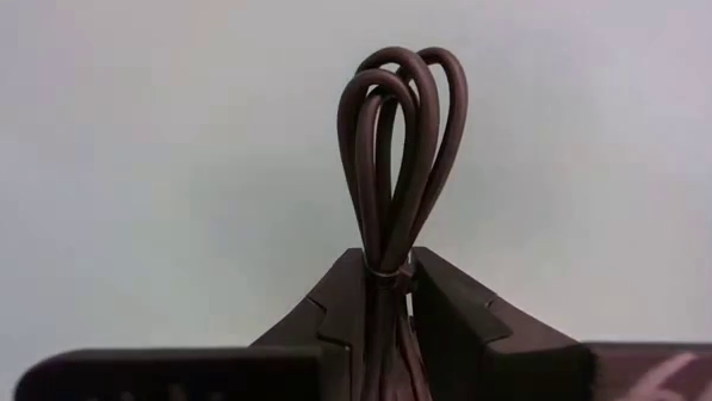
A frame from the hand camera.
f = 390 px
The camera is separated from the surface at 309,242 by 14.8 cm.
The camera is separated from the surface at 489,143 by 13.3 cm.
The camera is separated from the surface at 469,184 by 13.6 cm.
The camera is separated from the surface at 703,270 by 13.1 cm.
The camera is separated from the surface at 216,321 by 16.0 cm.
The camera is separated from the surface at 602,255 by 13.5 cm.
